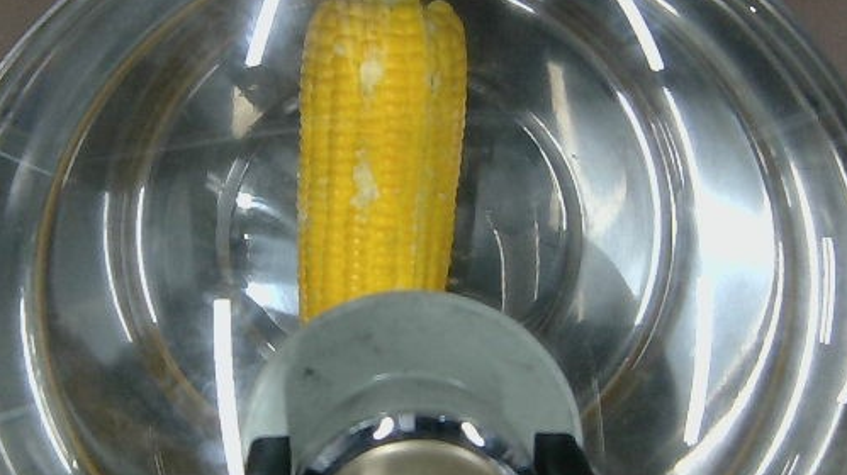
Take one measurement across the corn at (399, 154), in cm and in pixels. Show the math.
Actual size ≈ 4.8 cm
Endpoints: (301, 153), (459, 156)
Size in pixels = √((459 − 301)² + (156 − 153)²) = 158 px
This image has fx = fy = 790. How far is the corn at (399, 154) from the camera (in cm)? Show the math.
Depth = focal length × actual size / size in pixels = 790 × 4.8 / 158 = 24.0 cm
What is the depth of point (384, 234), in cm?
23.6
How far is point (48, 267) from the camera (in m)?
0.23
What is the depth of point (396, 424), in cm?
13.9
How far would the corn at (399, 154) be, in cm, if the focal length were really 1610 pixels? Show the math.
Depth = focal length × actual size / size in pixels = 1610 × 4.8 / 158 = 48.9 cm
